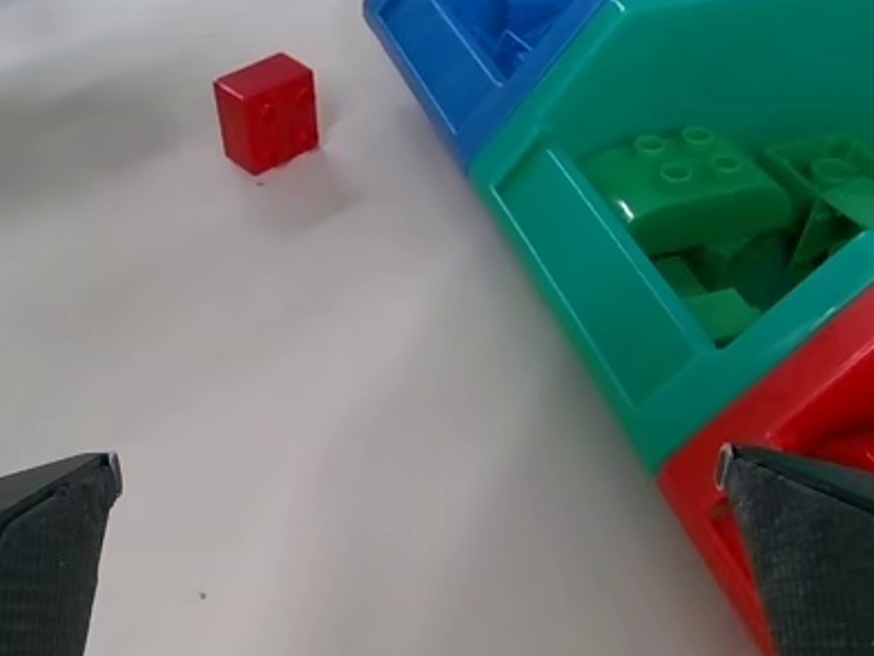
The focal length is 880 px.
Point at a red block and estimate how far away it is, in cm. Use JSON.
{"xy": [268, 97], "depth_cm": 30.8}
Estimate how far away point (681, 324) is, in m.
0.203
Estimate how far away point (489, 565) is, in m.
0.221
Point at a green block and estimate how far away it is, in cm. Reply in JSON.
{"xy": [678, 186], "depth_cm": 24.4}
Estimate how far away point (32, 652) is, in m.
0.076
